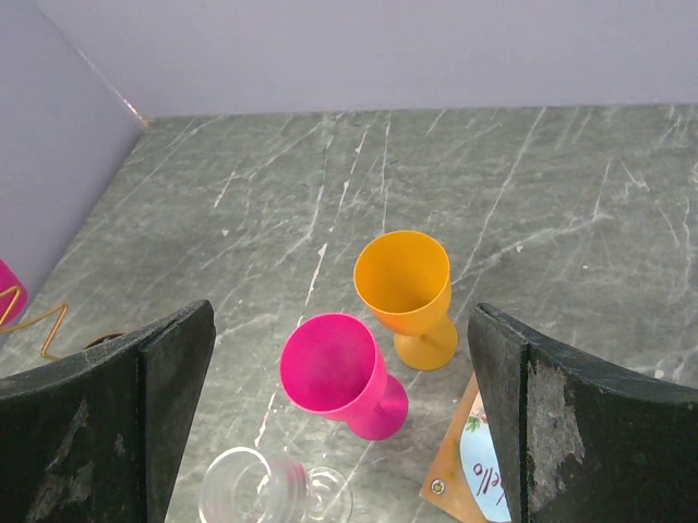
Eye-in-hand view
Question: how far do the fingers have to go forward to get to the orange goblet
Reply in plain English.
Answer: For the fingertips to be even with the orange goblet, the arm must advance 18.0 cm.

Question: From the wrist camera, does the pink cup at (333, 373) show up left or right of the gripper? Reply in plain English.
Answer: Relative to the end effector, the pink cup at (333, 373) falls on the left.

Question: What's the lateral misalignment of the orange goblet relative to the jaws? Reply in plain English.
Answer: The sideways correction needed to align the end effector with the orange goblet is 4.9 cm to the right.

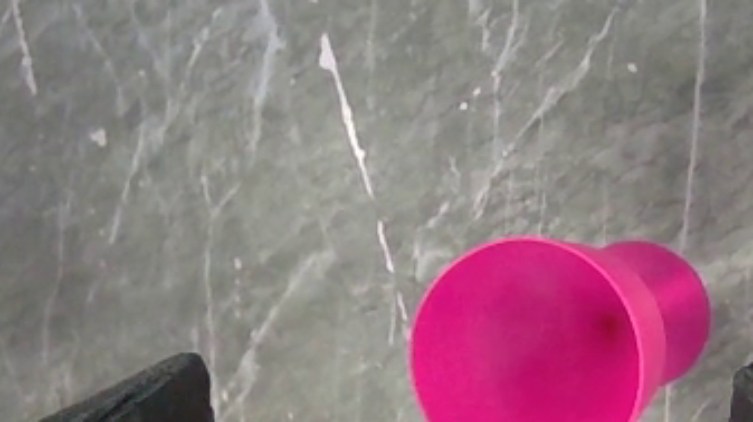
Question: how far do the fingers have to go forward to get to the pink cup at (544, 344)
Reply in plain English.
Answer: For the fingertips to be even with the pink cup at (544, 344), the arm must advance 12.8 cm.

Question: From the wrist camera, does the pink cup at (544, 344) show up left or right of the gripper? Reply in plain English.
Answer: Relative to the end effector, the pink cup at (544, 344) falls on the right.

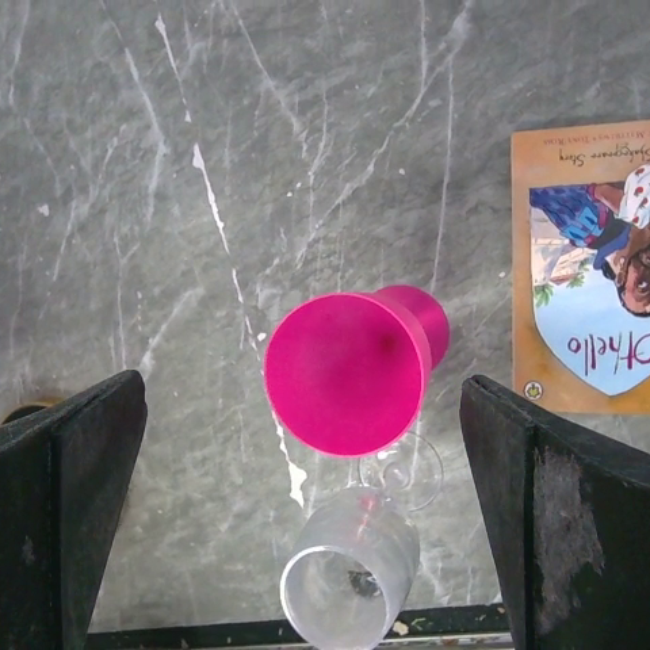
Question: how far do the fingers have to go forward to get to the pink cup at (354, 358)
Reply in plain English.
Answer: For the fingertips to be even with the pink cup at (354, 358), the arm must advance 11.8 cm.

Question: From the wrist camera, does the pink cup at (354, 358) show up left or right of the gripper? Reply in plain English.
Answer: Relative to the end effector, the pink cup at (354, 358) falls on the right.

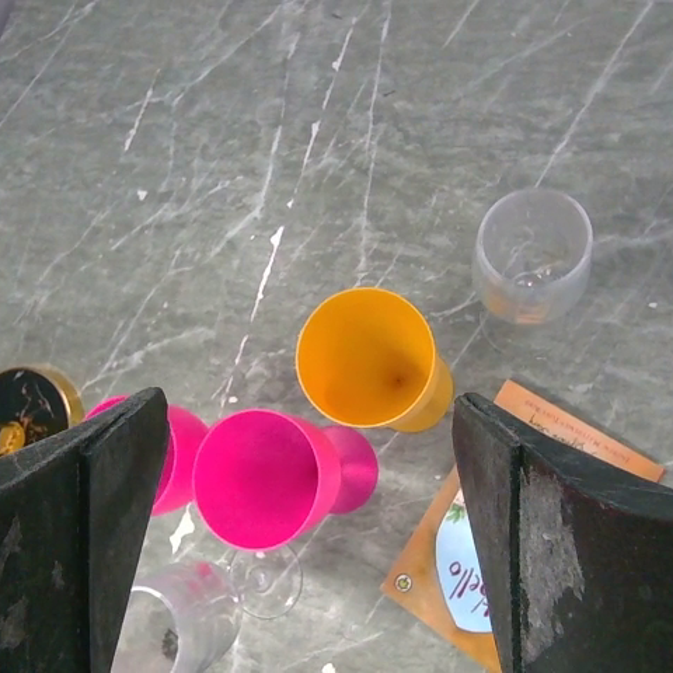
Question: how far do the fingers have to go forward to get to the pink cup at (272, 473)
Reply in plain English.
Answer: For the fingertips to be even with the pink cup at (272, 473), the arm must advance 9.5 cm.

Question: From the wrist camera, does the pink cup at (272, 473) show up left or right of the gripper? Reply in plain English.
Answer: Relative to the end effector, the pink cup at (272, 473) falls on the left.

